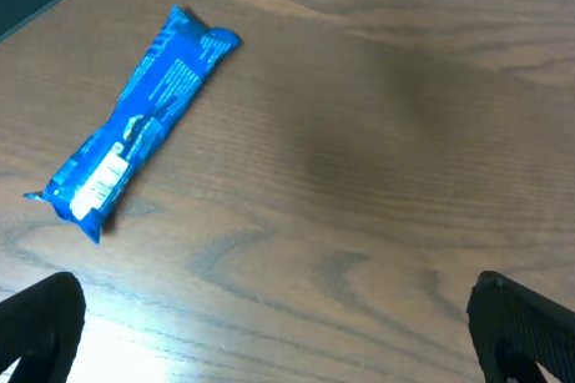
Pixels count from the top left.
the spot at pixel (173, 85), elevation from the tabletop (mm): 38
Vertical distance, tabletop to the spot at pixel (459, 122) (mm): 0
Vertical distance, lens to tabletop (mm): 310
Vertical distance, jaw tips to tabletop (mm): 210
